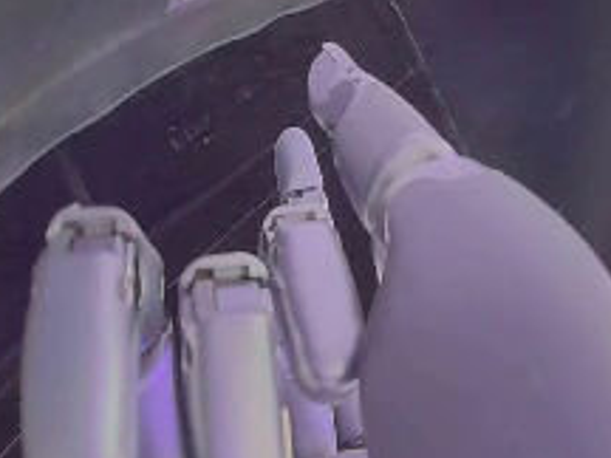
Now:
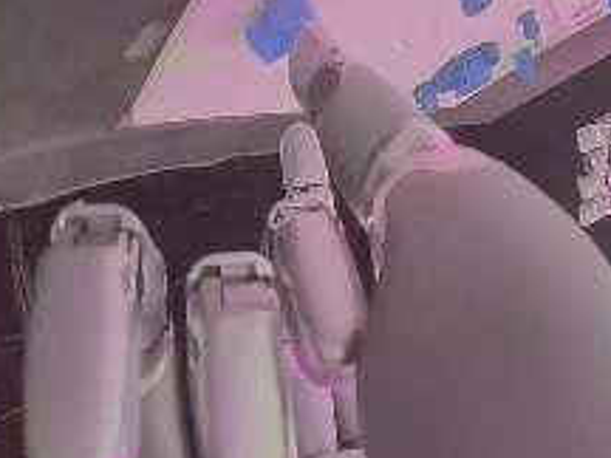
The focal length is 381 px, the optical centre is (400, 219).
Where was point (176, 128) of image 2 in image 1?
out of view
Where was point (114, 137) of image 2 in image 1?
[166, 21]
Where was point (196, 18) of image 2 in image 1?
out of view
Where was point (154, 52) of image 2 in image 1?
out of view
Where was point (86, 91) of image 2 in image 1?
out of view
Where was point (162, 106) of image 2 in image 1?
out of view
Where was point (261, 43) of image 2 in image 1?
out of view
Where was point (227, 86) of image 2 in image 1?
out of view
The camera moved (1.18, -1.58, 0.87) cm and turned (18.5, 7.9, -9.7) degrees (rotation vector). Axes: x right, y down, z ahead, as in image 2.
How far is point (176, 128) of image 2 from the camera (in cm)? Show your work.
Match in image 1: out of view, so can't triangulate
Depth: about 19.3 cm
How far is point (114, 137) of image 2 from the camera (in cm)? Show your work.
Match in image 1: (166, 21)
Lens distortion: too large to triangulate
Depth: about 15.9 cm
